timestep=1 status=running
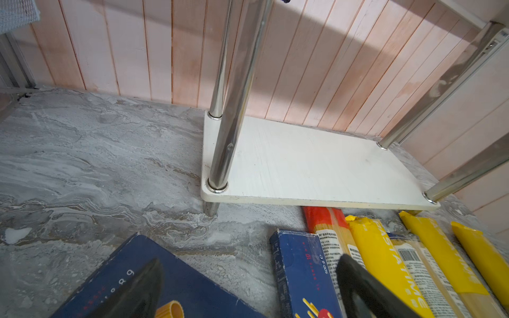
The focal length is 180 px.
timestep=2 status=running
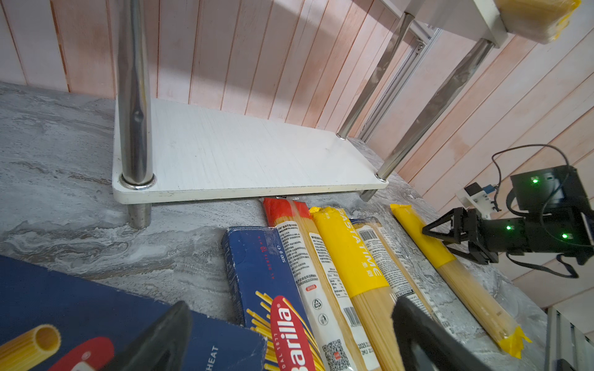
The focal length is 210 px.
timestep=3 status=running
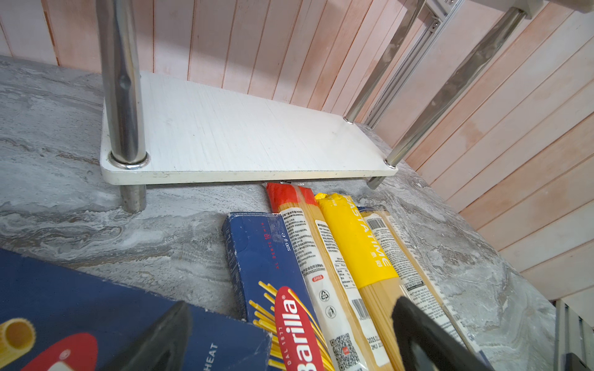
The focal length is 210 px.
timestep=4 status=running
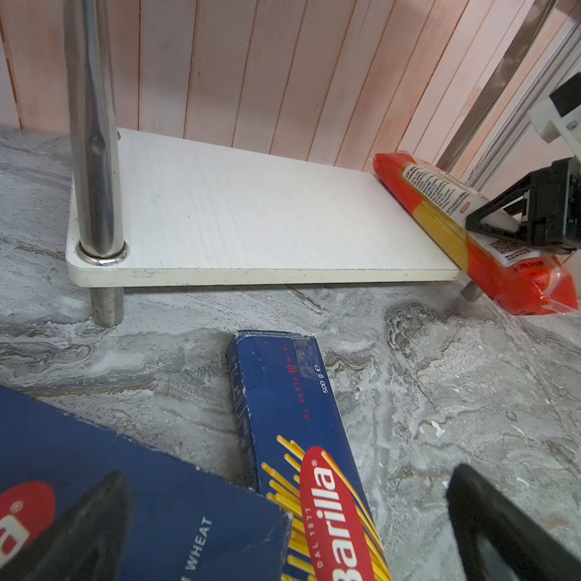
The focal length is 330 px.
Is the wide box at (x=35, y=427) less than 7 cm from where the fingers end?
No

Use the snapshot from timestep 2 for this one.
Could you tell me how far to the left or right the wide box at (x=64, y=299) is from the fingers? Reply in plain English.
Relative to the jaws, the side-to-side position of the wide box at (x=64, y=299) is 14.0 cm left.

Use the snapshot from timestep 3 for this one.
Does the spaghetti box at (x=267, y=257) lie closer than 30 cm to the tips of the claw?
Yes

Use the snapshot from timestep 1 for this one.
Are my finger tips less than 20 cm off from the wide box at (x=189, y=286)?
Yes

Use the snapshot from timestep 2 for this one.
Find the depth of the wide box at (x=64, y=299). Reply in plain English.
The camera's distance to the wide box at (x=64, y=299) comes out to 12.9 cm.

